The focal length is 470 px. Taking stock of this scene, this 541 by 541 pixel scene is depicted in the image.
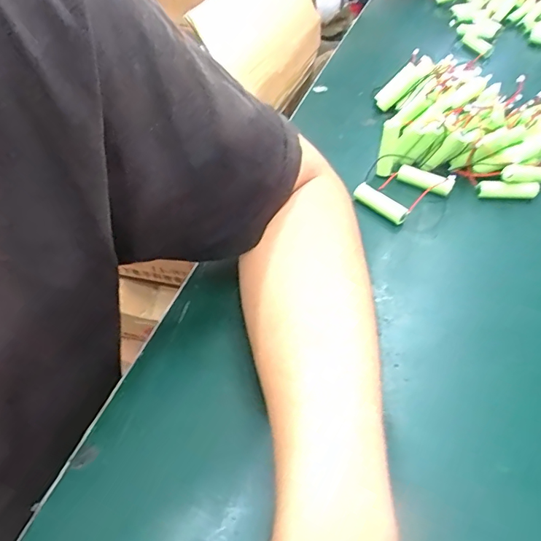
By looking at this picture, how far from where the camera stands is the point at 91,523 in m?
0.252

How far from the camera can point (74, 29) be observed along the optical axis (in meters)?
0.179

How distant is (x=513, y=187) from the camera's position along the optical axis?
0.421m

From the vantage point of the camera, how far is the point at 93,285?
26.7 centimetres

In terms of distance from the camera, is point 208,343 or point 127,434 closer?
point 127,434

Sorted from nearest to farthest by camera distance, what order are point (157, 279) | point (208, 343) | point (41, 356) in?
point (41, 356)
point (208, 343)
point (157, 279)

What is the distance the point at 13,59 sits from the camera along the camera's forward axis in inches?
6.79

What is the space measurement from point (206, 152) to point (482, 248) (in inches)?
9.95

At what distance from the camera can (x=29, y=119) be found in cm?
18.8

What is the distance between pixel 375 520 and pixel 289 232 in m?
0.163

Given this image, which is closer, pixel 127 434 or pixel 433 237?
pixel 127 434

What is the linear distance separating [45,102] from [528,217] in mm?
397

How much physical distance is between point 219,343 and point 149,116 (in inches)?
6.02

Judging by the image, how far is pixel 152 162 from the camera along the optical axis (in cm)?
23.4

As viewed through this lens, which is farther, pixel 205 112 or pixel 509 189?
pixel 509 189

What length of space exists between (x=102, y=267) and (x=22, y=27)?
0.415 ft

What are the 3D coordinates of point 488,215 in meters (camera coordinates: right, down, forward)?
(0.195, -0.049, 0.420)

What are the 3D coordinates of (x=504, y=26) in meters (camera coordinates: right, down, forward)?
(0.363, -0.377, 0.724)

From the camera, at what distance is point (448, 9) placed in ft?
2.475

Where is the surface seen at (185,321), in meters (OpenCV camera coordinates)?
(-0.062, 0.037, 0.339)

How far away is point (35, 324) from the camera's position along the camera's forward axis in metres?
0.251

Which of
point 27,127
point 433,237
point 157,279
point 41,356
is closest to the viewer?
point 27,127
